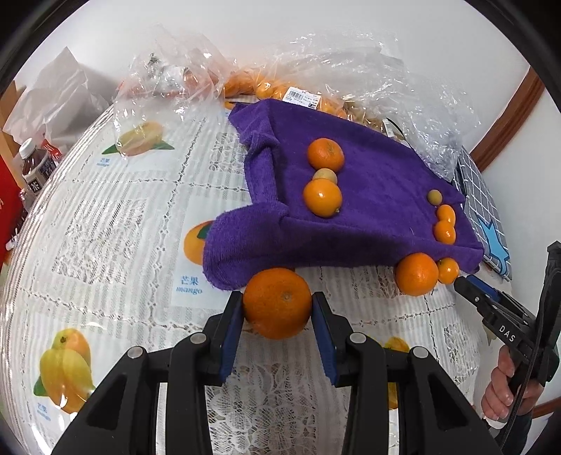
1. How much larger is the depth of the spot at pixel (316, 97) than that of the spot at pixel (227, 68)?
2 in
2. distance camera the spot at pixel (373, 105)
12 in
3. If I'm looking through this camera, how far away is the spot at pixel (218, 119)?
10 in
